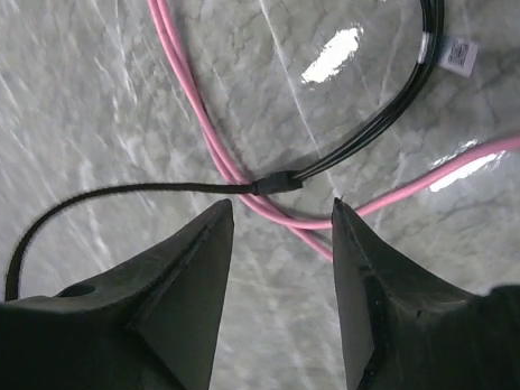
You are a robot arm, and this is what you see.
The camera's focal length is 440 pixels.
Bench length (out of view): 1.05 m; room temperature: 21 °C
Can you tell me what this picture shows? Two black gripper fingers reach in over a shiny grey surface where black cables with a white tag lie across pink cords.
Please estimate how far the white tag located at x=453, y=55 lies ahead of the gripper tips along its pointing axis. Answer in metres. 0.040 m
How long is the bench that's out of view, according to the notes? 1.05 m
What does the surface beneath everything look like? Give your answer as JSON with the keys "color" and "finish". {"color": "grey", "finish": "mottled and shiny"}
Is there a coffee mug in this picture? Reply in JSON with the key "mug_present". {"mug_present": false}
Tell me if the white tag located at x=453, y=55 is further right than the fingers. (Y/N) Y
